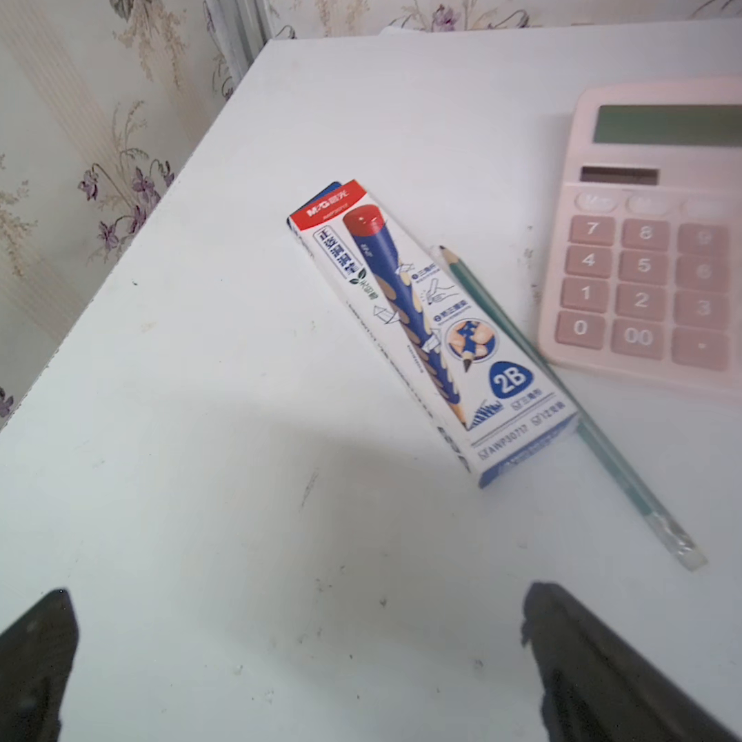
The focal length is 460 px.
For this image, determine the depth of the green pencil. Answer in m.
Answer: 0.182 m
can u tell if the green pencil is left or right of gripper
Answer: right
